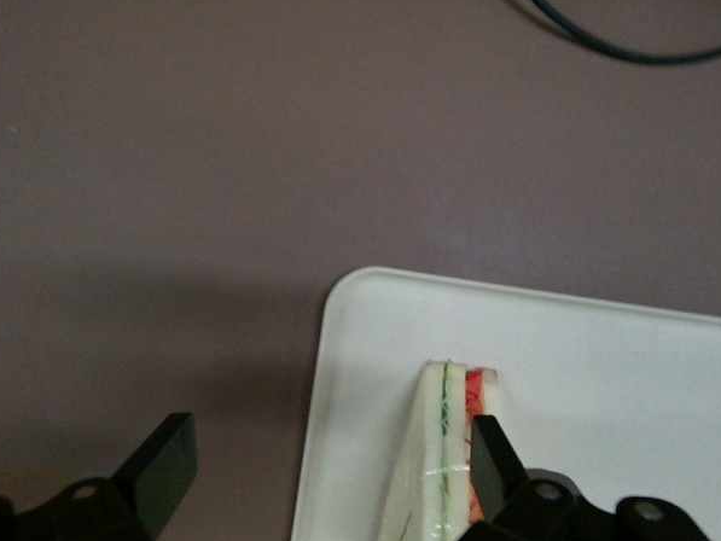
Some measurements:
Query: Give me the range from the camera to the tray at pixel column 610, row 387. (Unit: centimetres) Tell me briefly. It may not be in the frame, in which case answer None.
Result: About 31.9 cm.
Query: How far apart, point to point, are the point at column 417, row 320 and the point at column 283, row 29? (Unit: centimetres) Tell me briefly.
Result: Around 21.8 cm.
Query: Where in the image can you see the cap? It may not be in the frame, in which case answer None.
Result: None
